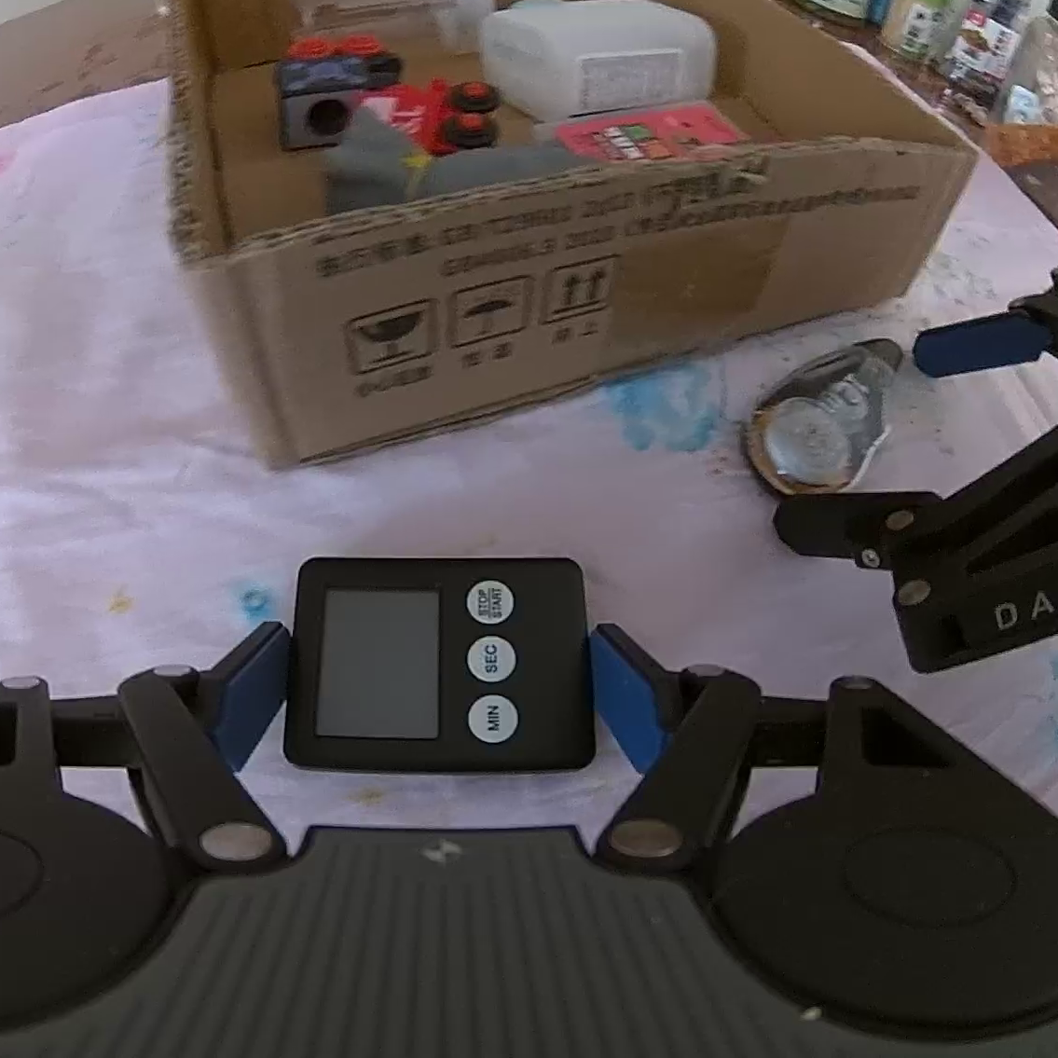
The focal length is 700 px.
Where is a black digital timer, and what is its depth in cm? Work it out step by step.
Position in the image: (457, 664)
Edge pixels: (439, 559), (439, 771)
Size in the image = 771 - 559 = 212 px
Actual size ≈ 4.6 cm
Depth = focal length · actual size / size in the image = 700 · 4.6 / 212 = 15.2 cm
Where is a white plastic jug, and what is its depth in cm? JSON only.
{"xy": [597, 54], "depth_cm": 22.4}
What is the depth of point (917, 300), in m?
0.232
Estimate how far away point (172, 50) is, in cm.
19.5
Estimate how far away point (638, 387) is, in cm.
20.2
